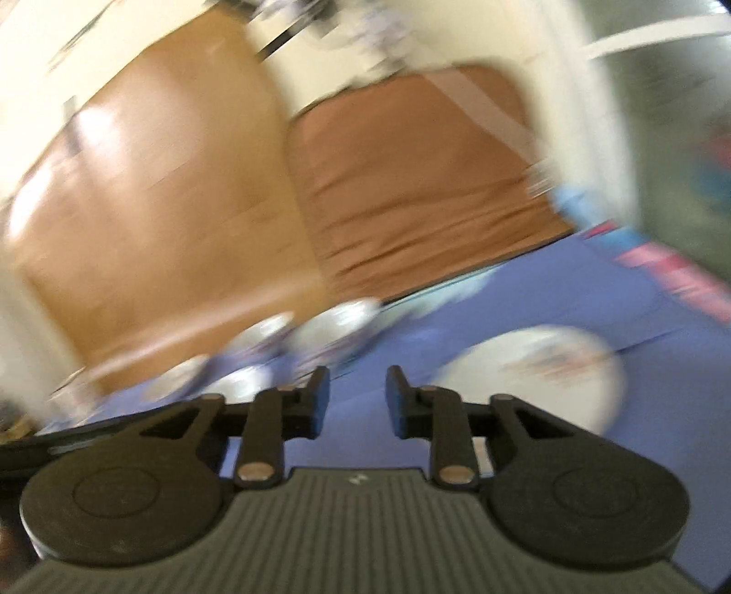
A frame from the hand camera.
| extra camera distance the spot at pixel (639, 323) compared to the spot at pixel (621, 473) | 0.137 metres |
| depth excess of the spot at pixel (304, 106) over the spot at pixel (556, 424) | 0.367 metres |
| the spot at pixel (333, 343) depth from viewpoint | 0.311 metres |
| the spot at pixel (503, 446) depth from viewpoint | 0.068 metres |
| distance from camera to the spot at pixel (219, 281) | 0.542 metres |
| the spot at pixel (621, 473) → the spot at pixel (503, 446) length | 0.030 metres |
